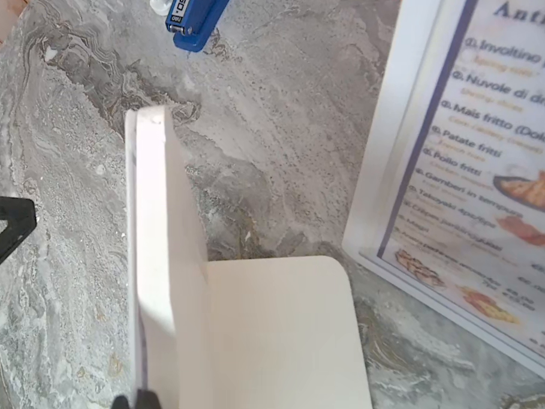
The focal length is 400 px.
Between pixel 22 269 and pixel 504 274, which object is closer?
pixel 504 274

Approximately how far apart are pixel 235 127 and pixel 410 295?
6.64 inches

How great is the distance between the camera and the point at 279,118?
13.51 inches

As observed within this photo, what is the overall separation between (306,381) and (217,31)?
0.286 m

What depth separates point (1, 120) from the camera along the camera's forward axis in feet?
1.381

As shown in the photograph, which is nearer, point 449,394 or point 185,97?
point 449,394

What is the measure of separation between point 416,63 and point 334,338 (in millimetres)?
182

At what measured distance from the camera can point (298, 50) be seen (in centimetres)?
35.6

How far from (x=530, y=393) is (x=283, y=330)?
126 mm

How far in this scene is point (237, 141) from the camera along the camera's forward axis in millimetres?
345

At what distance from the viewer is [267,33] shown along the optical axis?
1.205ft

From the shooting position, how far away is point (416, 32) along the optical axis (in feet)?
0.504

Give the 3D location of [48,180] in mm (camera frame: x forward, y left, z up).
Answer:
(380, 234, 24)

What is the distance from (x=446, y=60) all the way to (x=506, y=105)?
2.2 centimetres

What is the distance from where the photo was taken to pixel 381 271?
292 millimetres

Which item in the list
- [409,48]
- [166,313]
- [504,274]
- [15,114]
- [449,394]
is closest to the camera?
[166,313]

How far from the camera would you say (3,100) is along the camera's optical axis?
430 millimetres

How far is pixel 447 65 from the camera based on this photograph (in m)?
0.159

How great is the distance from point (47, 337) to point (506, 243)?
335mm

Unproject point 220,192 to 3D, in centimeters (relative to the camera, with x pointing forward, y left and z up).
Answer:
(33.6, 4.3, 1.0)

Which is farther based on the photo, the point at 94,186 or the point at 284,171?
the point at 94,186

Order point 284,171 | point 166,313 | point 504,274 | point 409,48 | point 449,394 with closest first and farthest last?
point 166,313
point 409,48
point 504,274
point 449,394
point 284,171

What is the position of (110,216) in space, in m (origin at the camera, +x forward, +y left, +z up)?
(0.351, 0.149, -0.011)
